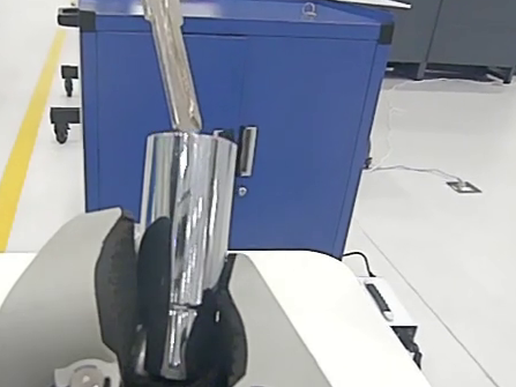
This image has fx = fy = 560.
A ruler laid along the chrome cylinder at (188, 169) would read about five centimetres.
A gripper closing on the chrome cylinder at (188, 169) needs an opening of about two centimetres.
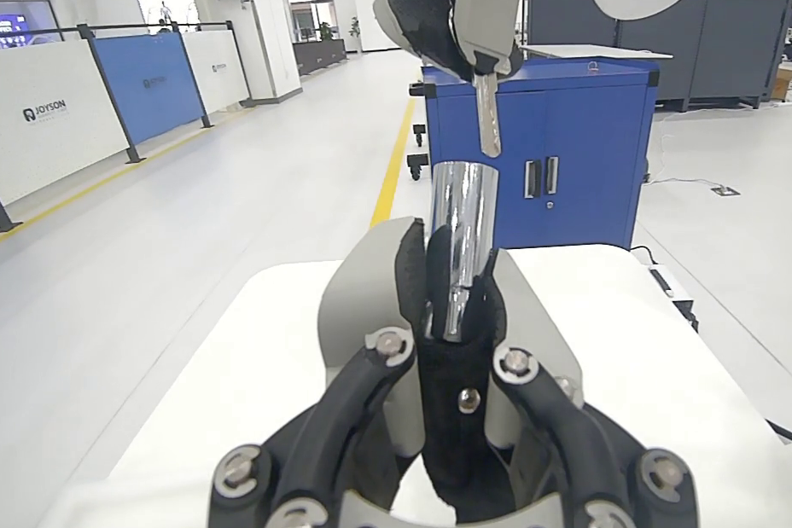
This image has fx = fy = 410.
A ruler laid along the cylinder would read about five centimetres.
A gripper closing on the cylinder needs an opening of about two centimetres.
